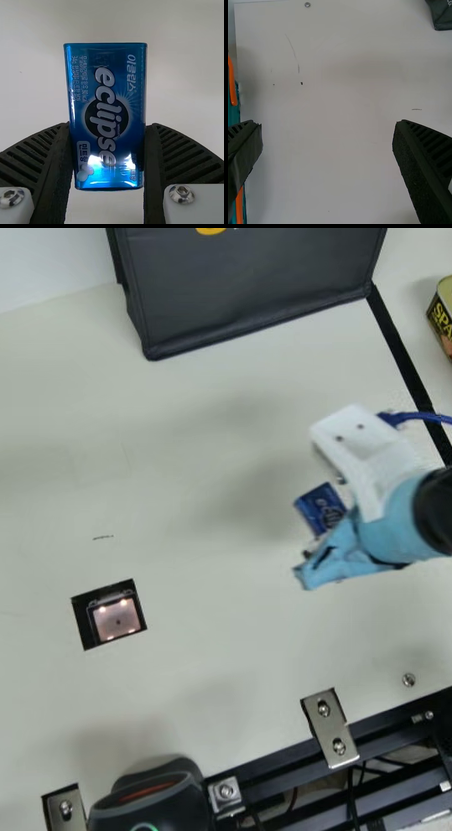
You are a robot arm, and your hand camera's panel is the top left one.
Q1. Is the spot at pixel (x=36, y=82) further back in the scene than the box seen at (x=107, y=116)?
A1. Yep

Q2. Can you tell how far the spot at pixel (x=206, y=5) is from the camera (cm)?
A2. 20.4

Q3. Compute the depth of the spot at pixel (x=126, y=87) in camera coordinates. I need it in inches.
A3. 3.9

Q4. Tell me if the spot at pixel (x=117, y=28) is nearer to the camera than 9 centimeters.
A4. Nope

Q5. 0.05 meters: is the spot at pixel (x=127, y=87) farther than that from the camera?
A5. Yep

